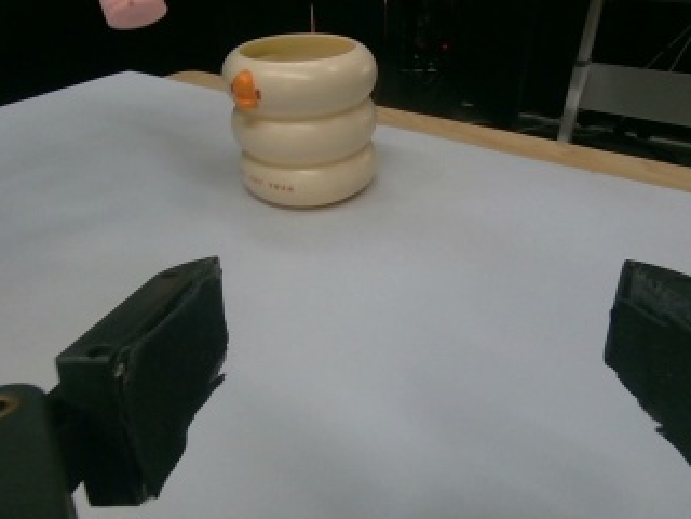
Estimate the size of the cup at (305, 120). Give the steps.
True size ~ 9.5 cm
Endpoints: (232, 120), (374, 120)
Size in the image = 374 - 232 = 142 px
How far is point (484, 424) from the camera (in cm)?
19.3
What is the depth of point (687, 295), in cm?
7.5
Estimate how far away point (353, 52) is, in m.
0.30
